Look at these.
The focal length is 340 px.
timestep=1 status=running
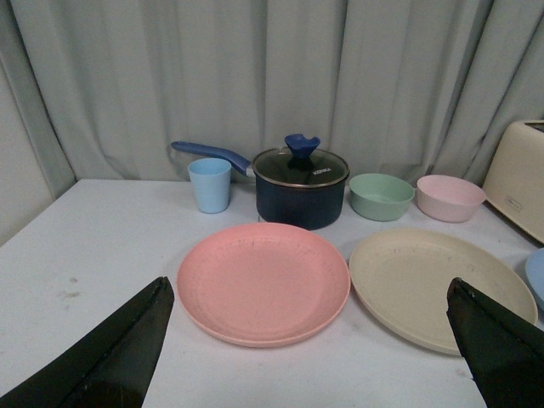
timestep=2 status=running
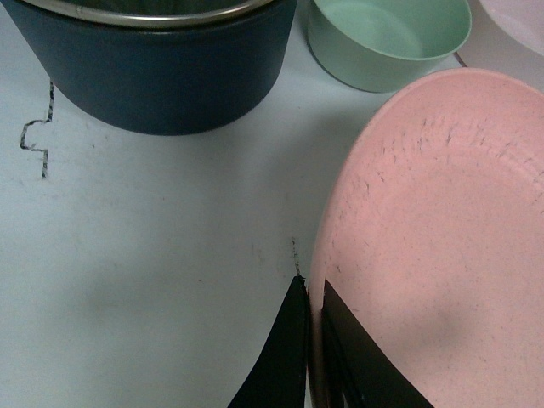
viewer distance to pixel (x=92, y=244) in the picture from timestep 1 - 542 mm
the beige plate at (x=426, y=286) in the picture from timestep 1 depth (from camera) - 461 mm
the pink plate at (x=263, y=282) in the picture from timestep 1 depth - 464 mm
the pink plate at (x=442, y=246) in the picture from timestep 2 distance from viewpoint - 148 mm
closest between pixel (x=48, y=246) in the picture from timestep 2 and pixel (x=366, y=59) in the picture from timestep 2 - pixel (x=48, y=246) in the picture from timestep 2
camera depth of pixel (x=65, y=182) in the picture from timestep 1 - 686 mm
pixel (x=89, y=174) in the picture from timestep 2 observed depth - 192 mm
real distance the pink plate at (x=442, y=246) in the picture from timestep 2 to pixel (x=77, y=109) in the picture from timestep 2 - 218 mm
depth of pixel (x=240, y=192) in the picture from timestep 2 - 203 mm
